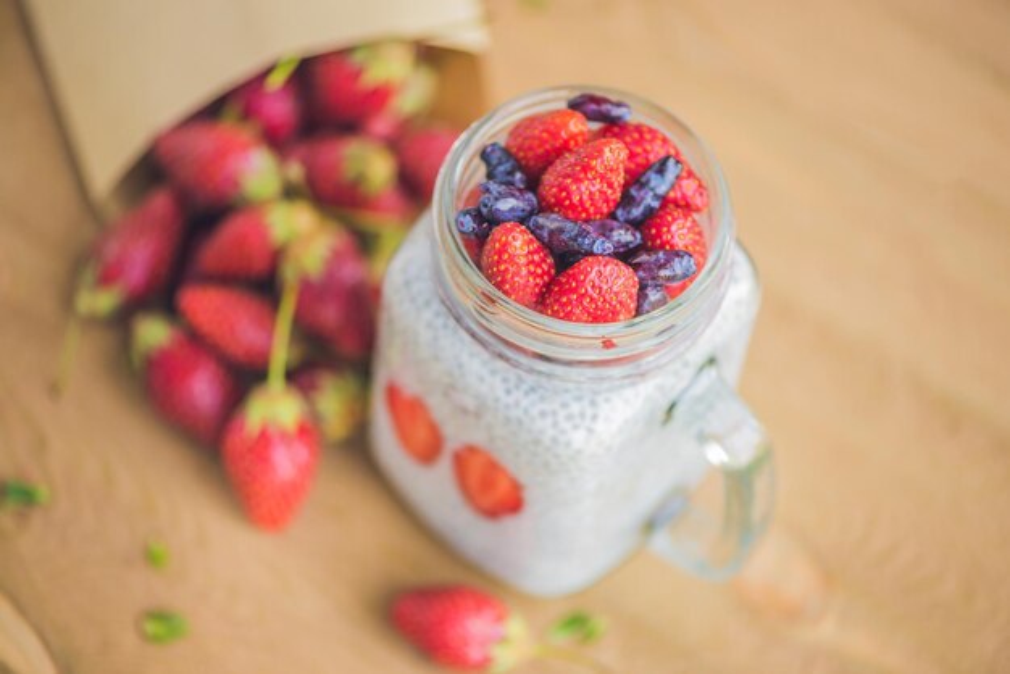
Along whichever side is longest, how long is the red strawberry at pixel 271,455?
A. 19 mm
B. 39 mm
B
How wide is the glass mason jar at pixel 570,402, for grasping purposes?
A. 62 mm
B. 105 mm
B
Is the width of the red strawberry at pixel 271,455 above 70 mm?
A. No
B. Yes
A
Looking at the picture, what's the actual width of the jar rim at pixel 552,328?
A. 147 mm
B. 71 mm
B
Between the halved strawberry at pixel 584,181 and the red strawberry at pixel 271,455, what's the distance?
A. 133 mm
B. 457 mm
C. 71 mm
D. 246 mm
A
